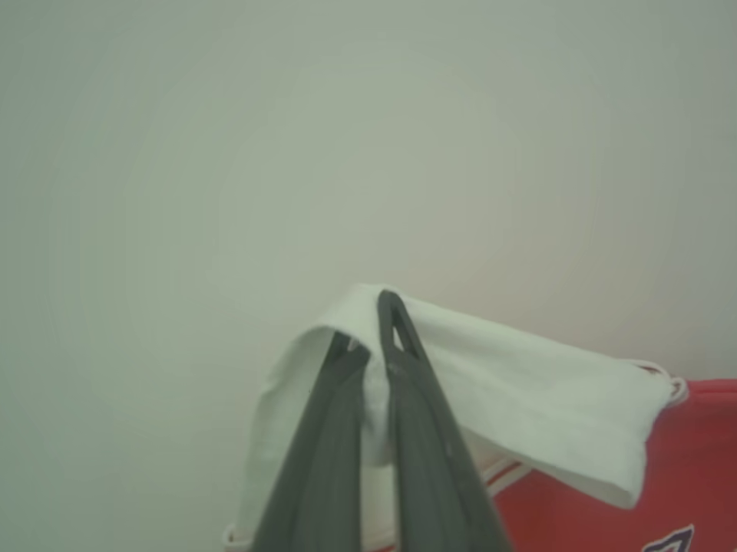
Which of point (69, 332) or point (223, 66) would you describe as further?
point (223, 66)

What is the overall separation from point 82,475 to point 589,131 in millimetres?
404

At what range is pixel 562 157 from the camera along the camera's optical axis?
28.1 centimetres

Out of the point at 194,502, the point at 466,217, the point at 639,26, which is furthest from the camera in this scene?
the point at 639,26

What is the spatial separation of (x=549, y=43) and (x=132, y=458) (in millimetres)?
382

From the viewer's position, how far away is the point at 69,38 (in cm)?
21.2

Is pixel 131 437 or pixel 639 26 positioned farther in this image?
pixel 639 26

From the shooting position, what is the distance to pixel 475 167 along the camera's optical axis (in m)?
0.253

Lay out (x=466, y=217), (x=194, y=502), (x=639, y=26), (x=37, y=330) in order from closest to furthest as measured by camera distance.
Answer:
(x=37, y=330)
(x=194, y=502)
(x=466, y=217)
(x=639, y=26)

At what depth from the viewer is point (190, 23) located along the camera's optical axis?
0.202 m

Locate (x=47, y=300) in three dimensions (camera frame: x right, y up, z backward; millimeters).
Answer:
(-157, -12, -171)

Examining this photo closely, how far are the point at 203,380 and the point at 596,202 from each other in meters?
0.319

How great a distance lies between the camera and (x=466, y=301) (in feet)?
0.848

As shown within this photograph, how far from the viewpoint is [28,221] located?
169 millimetres

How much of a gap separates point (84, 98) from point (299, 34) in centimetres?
13.3

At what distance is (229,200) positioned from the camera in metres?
0.200

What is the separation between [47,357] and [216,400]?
8.5 cm

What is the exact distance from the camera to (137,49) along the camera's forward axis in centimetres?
21.6

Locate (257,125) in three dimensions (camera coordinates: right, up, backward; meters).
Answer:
(-0.061, 0.083, -0.203)

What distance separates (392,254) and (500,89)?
13.7 centimetres

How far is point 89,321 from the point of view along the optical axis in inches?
7.03

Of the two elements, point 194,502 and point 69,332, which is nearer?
point 69,332

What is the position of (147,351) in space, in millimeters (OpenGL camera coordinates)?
(-118, -40, -189)
